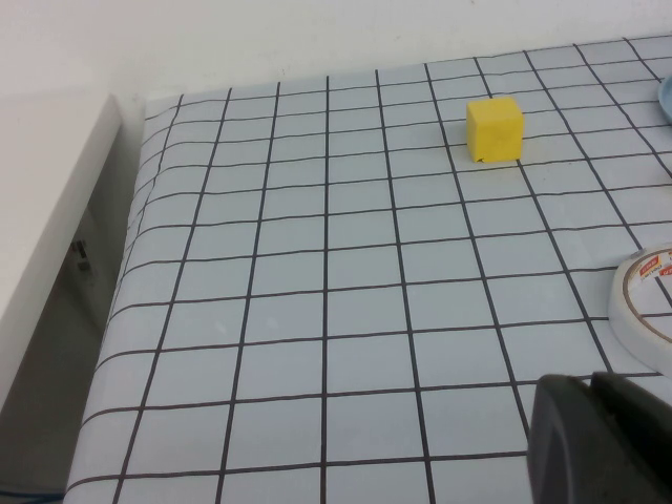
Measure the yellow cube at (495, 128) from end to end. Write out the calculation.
True span ≈ 4.8 cm
Opposite edges: (495, 99), (495, 161)
Span in the image = 161 - 99 = 62 px
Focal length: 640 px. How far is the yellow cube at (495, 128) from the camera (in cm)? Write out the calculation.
Depth = focal length × true span / span in the image = 640 × 4.8 / 62 = 49.5 cm
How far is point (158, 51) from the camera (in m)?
0.644
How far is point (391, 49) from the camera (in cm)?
65.9
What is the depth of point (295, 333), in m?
0.379
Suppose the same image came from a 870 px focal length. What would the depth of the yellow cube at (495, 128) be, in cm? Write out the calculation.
Depth = focal length × true span / span in the image = 870 × 4.8 / 62 = 67.4 cm
